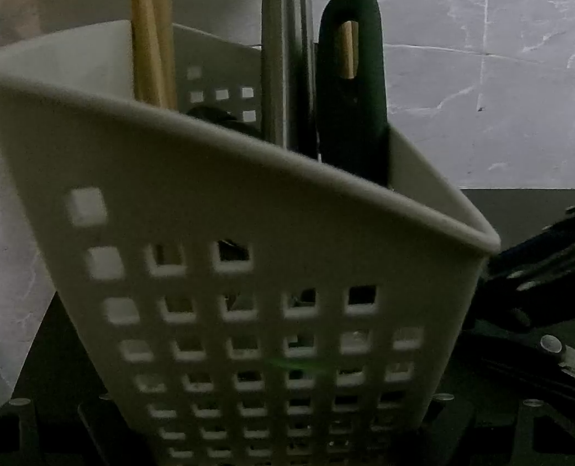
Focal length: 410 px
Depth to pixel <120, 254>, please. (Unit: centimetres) 6.5 cm
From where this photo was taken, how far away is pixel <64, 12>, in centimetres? 27.3 cm
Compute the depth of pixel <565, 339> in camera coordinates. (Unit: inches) 8.5 in
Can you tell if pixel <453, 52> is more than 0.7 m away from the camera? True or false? false
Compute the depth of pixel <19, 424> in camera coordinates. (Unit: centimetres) 7.1 cm
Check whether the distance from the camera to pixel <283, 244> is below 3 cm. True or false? false
